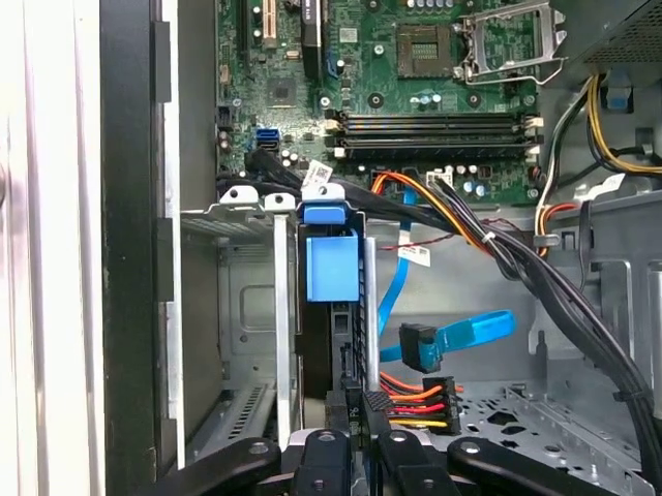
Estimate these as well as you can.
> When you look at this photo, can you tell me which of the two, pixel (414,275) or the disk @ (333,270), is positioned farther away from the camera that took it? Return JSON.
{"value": "pixel (414,275)"}
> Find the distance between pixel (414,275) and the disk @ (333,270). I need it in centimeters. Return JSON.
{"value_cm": 17.4}
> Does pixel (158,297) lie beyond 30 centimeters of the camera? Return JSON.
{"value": false}
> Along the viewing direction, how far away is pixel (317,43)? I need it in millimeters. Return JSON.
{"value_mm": 244}
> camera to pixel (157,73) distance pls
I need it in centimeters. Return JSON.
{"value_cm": 15.4}
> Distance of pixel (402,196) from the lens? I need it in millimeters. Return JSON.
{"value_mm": 277}
